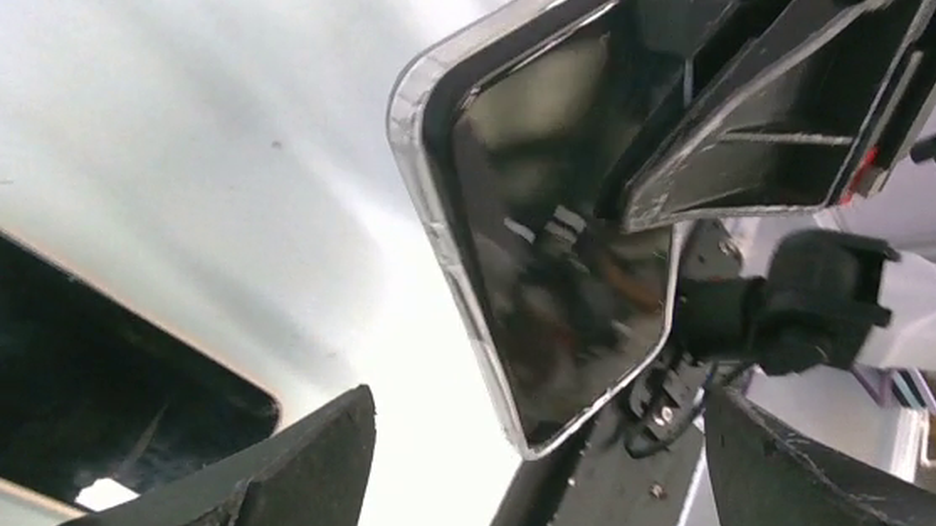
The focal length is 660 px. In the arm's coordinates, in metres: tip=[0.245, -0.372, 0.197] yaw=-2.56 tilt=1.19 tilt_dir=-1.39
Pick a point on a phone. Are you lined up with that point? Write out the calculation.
Phone: pixel (521, 118)
Going straight down, the gripper lands at: (250, 411)
Gap right in the picture: about -0.021 m, after correcting for the viewing angle (in raw pixels, the point is right of the landing spot)
Gap up in the picture: about 0.056 m
Picture right, in the arm's axes = (cos(yaw), sin(yaw)) = (cos(-2.56), sin(-2.56)) = (-0.836, -0.549)
Picture up, in the arm's axes = (-sin(yaw), cos(yaw)) = (0.549, -0.836)
Move = gap right * picture right + gap up * picture up = -0.021 * (-0.836, -0.549) + 0.056 * (0.549, -0.836) = (0.048, -0.035) m
Goal = tip + move = (0.245, -0.372) + (0.048, -0.035) = (0.293, -0.407) m
Length of the move = sqrt(0.048^2 + (-0.035)^2) = 0.059 m
Lined up (within 0.02 m)? 0.059 >= 0.02, so no
